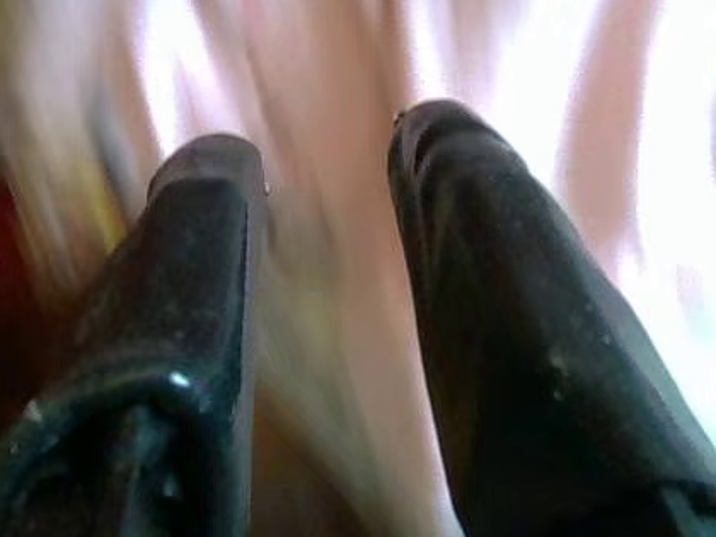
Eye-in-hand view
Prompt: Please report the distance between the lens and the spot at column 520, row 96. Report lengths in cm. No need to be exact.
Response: The spot at column 520, row 96 sits about 25 centimetres away.

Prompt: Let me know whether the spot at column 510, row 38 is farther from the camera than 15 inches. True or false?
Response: False

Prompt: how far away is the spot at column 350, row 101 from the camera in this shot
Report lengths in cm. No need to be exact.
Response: I'd estimate 28 centimetres.

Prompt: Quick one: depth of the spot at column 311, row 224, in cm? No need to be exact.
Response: It's roughly 29 centimetres from the lens.

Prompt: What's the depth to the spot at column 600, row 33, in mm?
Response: The camera is 255 millimetres from the spot at column 600, row 33.

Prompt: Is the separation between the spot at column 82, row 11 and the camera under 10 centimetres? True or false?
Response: False

